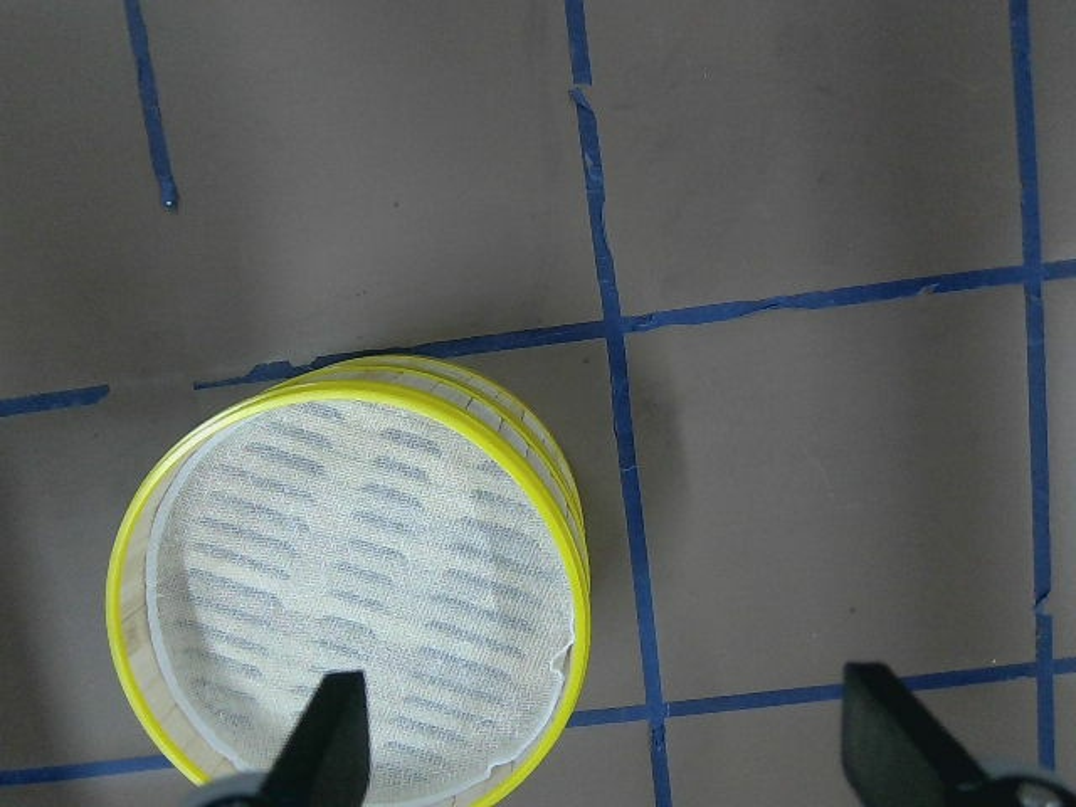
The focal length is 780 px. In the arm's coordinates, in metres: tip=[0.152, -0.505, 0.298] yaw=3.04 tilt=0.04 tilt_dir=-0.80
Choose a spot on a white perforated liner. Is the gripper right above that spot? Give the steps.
White perforated liner: pixel (333, 533)
Going straight down, the gripper lands at: (580, 458)
Error right in the image: about -0.122 m
Error up in the image: about -0.023 m
Image right, in the arm's axes = (cos(yaw), sin(yaw)) = (cos(3.04), sin(3.04)) = (-0.995, 0.101)
Image up, in the arm's axes = (-sin(yaw), cos(yaw)) = (-0.101, -0.995)
Move = error right * image right + error up * image up = -0.122 * (-0.995, 0.101) + (-0.023) * (-0.101, -0.995) = (0.124, 0.011) m
Goal = tip + move = (0.152, -0.505) + (0.124, 0.011) = (0.276, -0.494) m
Distance to move = sqrt(0.124^2 + 0.011^2) = 0.124 m
Lined up (within 0.02 m)? 0.124 >= 0.02, so no
